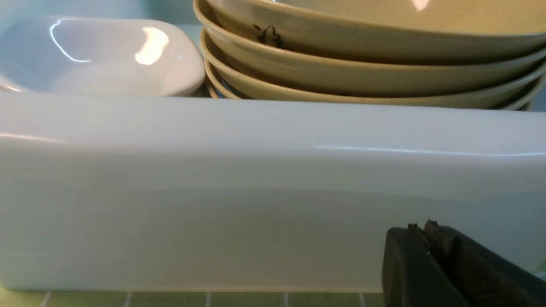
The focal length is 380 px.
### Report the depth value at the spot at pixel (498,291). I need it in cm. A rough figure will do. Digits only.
8

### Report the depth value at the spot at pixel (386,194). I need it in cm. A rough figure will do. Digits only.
15

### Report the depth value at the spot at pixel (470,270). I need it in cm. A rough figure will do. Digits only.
9

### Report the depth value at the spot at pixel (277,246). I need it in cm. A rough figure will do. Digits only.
18

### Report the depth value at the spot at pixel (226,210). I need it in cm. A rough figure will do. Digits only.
15

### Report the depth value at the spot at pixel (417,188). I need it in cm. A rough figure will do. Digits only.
14

